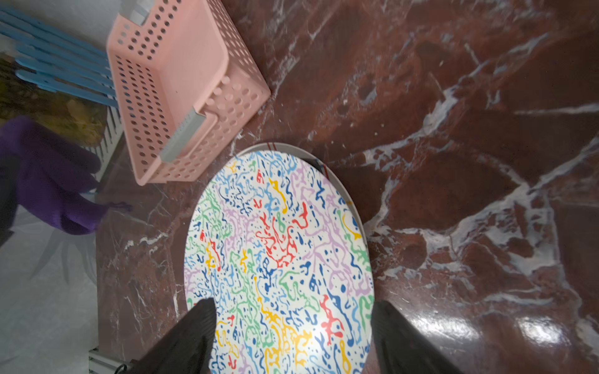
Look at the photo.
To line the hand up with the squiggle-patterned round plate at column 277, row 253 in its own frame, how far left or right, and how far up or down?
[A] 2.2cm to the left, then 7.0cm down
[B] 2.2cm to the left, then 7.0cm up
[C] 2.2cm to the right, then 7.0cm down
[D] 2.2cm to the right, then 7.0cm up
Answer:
[A] 2.2cm to the left, then 7.0cm down
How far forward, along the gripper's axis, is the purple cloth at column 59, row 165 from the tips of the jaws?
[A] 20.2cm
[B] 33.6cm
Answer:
[A] 20.2cm
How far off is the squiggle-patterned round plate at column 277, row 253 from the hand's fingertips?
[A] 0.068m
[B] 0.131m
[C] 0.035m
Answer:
[B] 0.131m
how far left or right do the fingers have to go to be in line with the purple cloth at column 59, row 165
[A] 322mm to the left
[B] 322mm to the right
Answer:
[A] 322mm to the left
